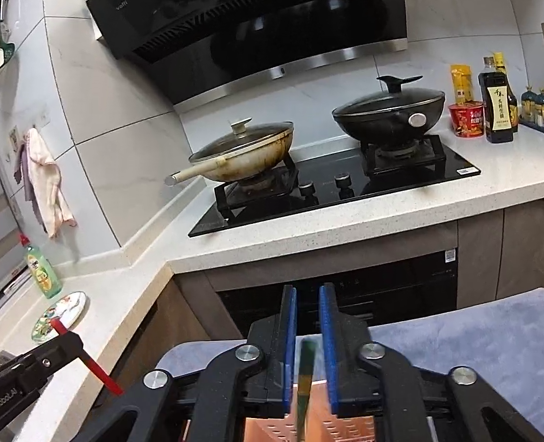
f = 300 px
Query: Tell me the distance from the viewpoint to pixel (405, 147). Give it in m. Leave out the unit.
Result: 0.753
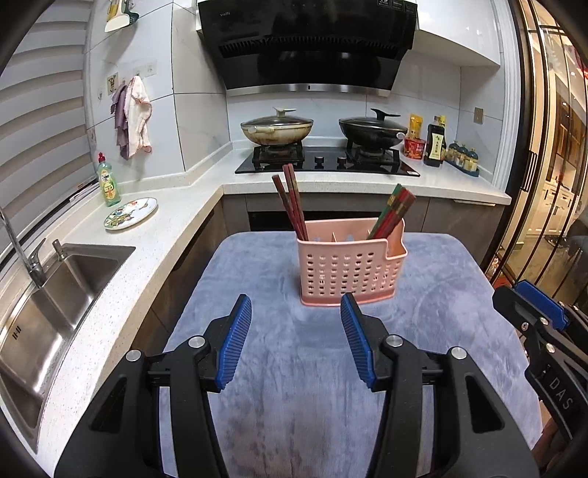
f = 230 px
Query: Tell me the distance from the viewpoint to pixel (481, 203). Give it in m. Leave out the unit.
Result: 0.743
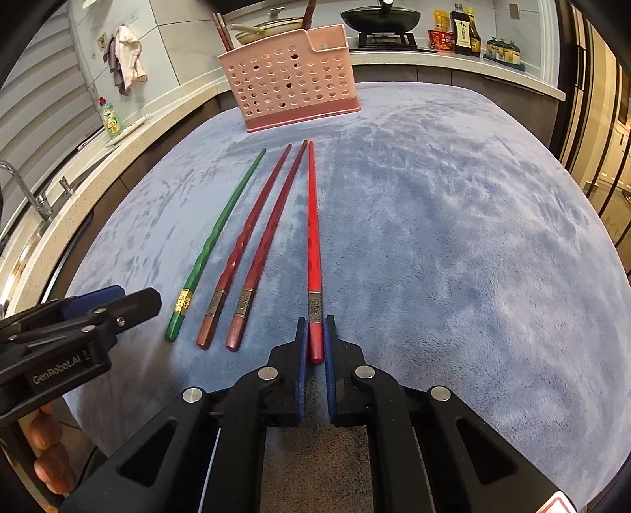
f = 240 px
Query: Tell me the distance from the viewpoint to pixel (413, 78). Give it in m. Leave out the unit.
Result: 0.562
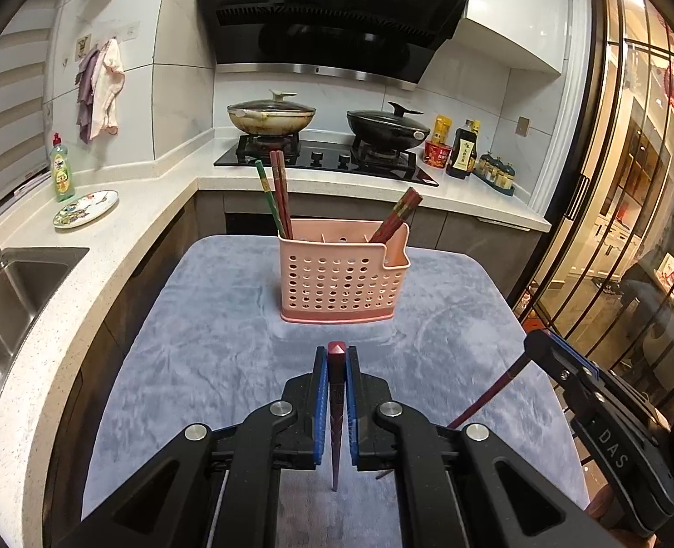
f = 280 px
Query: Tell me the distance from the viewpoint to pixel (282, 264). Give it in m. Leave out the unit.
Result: 0.366
